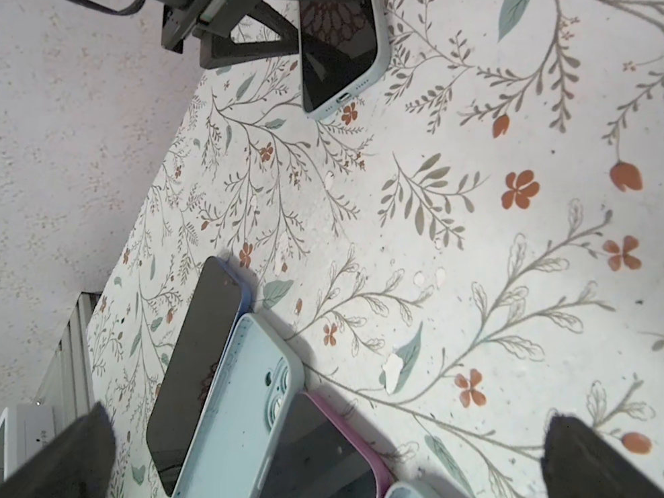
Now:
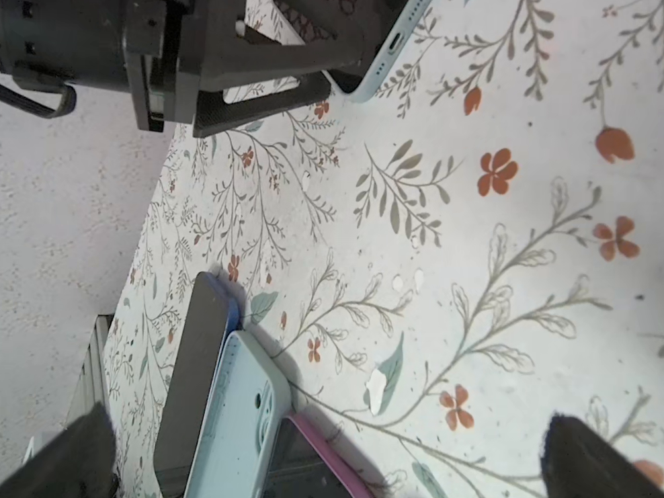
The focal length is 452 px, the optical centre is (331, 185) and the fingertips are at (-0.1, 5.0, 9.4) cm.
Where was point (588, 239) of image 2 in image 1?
[599, 252]
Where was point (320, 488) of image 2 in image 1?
[327, 454]
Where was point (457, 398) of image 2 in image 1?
[471, 380]
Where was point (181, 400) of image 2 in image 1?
[180, 378]
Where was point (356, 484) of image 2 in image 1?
[370, 455]
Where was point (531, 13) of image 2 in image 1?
[559, 58]
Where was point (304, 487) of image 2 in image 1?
[303, 450]
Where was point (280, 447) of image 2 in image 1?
[291, 421]
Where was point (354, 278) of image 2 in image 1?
[375, 272]
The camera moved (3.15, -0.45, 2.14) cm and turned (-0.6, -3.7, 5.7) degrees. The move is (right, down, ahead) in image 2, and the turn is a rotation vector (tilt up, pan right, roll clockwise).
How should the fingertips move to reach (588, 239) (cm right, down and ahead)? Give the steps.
In image 1: (599, 252)
Lens distortion: small
With the camera's turn undone = (599, 252) rotated by (0.6, 3.7, -5.7) degrees = (645, 220)
Shift in x = 645 - 588 = 57 px
Pixels from centre = 645 - 331 = 314 px
Depth = (focal length * move right - pixels from centre * move ahead) / shift = (452 * 3.15 - 314 * 2.14) / 57 = (1423.8 - 671.96) / 57 = 751.84 / 57 = 13.2 cm
Right of the camera = (x - centre x) * depth / focal length = (588 - 331) * 13.2 / 452 = 7.5 cm
Down from the camera = (y - centre y) * depth / focal length = (239 - 185) * 13.2 / 452 = 1.6 cm
From the fingertips = (right, down, depth) - fingertips = (7.5, 1.6, 13.2) - (-0.1, 5.0, 9.4) = (7.6, -3.4, 3.8) cm
Between the fingers? no
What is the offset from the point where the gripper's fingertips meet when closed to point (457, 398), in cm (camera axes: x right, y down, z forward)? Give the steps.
In image 1: (471, 380)
Lens distortion: small
With the camera's turn undone = (471, 380) rotated by (0.6, 3.7, -5.7) degrees = (522, 362)
Shift in x = 522 - 457 = 65 px
Pixels from centre = 522 - 331 = 191 px
Depth = (focal length * move right - pixels from centre * move ahead) / shift = (452 * 3.15 - 191 * 2.14) / 65 = (1423.8 - 408.74) / 65 = 1015.06 / 65 = 15.6 cm
Right of the camera ≈ 4.3 cm
Down from the camera ≈ 6.8 cm
From the fingertips = (right, down, depth) - fingertips = (4.3, 6.8, 15.6) - (-0.1, 5.0, 9.4) = (4.4, 1.8, 6.2) cm
Between the fingers? no
